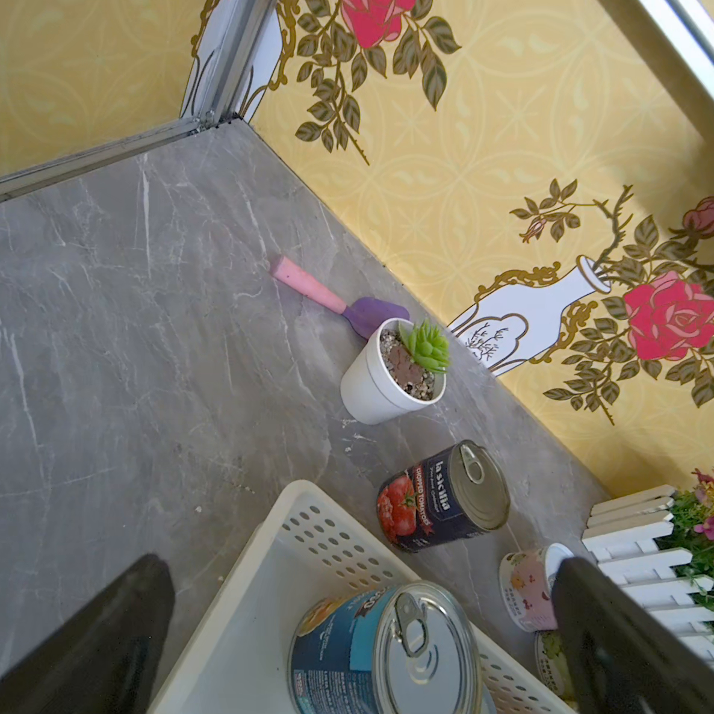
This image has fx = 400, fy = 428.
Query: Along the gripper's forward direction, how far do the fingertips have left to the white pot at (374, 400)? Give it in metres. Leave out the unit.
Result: 0.281
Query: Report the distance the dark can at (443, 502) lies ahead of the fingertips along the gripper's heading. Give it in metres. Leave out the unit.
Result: 0.186
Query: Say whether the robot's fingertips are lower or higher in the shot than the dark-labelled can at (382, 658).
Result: Higher.
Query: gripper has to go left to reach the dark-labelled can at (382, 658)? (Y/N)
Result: N.
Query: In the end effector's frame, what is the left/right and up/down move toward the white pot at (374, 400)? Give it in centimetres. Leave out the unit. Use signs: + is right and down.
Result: (2.0, 13.8)
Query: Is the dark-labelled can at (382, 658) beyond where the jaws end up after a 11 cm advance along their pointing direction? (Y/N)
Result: N.
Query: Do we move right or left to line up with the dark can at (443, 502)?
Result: right
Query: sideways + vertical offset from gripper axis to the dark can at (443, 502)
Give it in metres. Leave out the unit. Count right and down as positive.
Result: (0.074, 0.173)
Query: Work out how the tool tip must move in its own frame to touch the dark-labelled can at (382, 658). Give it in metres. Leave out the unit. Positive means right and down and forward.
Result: (0.015, 0.162, 0.068)
